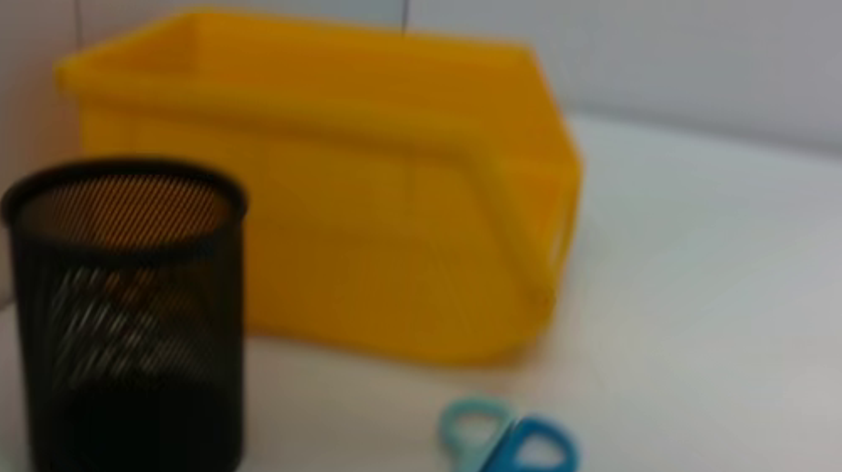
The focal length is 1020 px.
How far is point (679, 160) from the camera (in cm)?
71.2
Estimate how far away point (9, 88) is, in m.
0.461
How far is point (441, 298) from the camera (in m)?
0.427
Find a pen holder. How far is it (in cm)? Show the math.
Location: (128, 335)
Opposite edges: (19, 335), (242, 335)
Size in pixels = 242 − 19 = 223 px
Actual size ≈ 7.5 cm
Distance = focal length × actual size ÷ size in pixels = 1020 × 7.5 ÷ 223 = 34.3 cm
